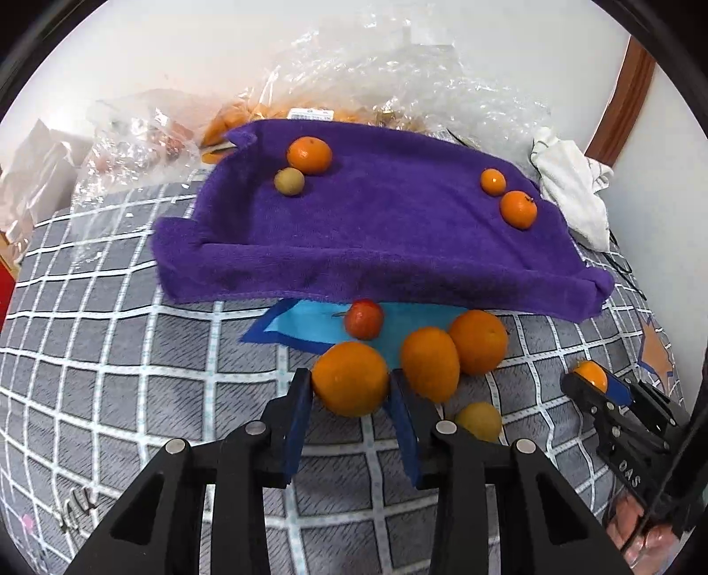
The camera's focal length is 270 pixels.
**For this image, determine the depth of the spot at <401, 78>.**
28.0 centimetres.

**How far away from the viewer does the spot at <334, 400> sit?**
10.5 centimetres.

**whether the spot at <314, 191> is farther from the viewer than the spot at <516, 164>
Answer yes or no.**
No.

**At what distance from the camera does the spot at <550, 311> appear?**
18.6 centimetres.

**What's the range from the camera to the spot at <468, 327>?**
14.4 centimetres.

**Need depth of the spot at <405, 173> from the camera.**
26.0 centimetres.

